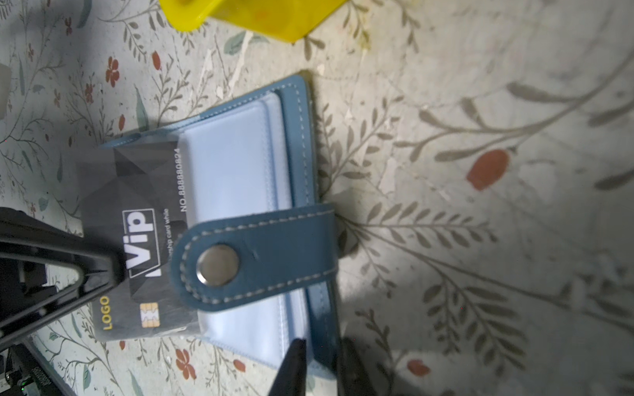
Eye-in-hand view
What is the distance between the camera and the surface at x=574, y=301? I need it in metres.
0.060
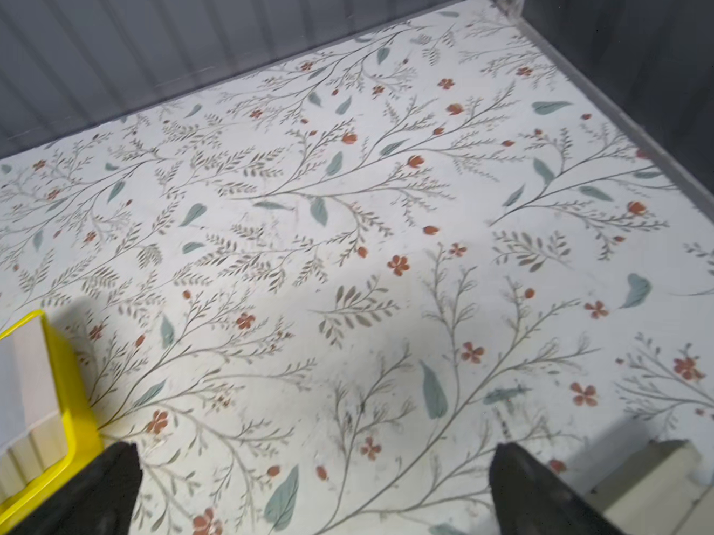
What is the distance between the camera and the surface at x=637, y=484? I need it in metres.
0.190
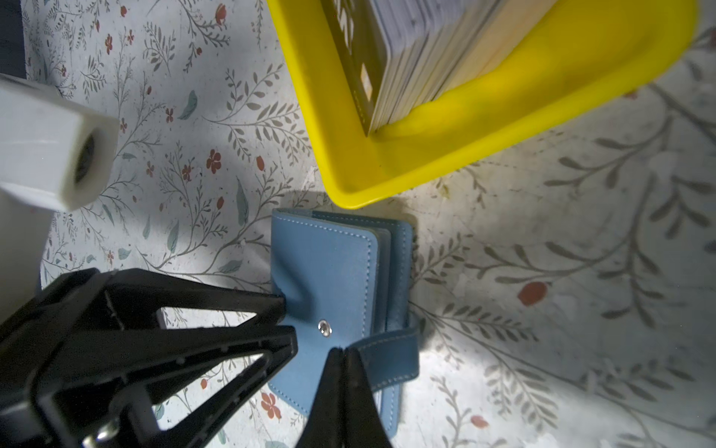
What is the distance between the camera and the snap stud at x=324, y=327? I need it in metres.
0.123
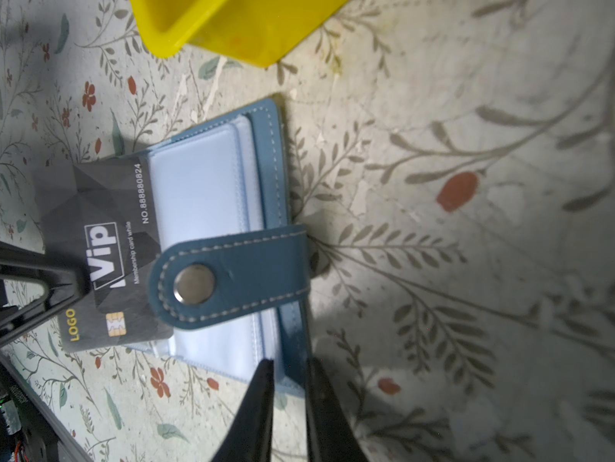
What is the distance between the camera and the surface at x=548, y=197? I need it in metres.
0.064
